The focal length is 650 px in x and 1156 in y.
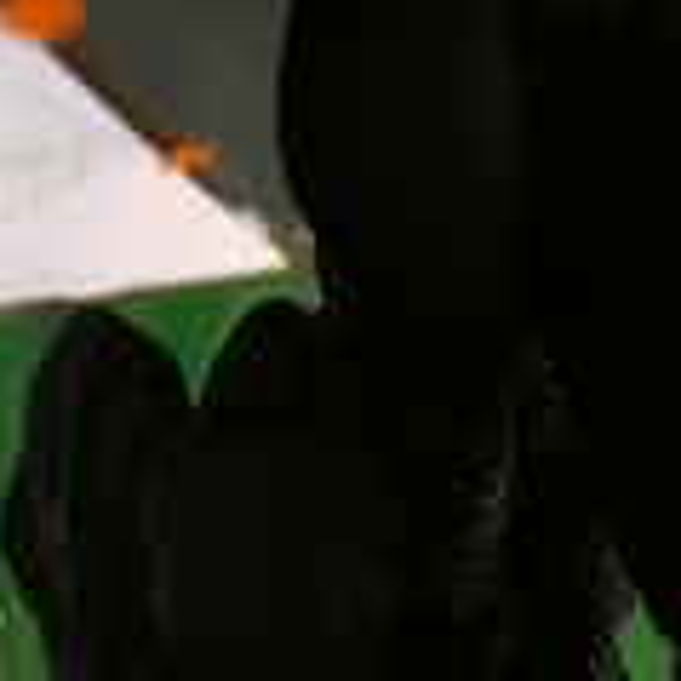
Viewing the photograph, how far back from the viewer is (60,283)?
39.3cm

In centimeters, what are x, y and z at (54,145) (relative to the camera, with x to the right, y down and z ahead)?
(-8.6, -3.3, 20.0)

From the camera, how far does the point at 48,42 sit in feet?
0.482

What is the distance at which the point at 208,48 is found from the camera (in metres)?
0.158

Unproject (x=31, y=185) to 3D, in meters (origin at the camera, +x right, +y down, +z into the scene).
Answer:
(-0.107, -0.030, 0.231)

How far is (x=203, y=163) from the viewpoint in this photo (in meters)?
0.223

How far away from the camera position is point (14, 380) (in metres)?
1.361

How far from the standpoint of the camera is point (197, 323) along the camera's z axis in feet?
4.470

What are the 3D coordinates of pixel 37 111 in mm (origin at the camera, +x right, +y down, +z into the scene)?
(-81, -34, 179)

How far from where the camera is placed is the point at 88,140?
0.199m

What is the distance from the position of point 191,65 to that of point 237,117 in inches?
1.16

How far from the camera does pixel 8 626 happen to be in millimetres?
1399

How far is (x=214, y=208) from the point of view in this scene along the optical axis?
0.916 ft
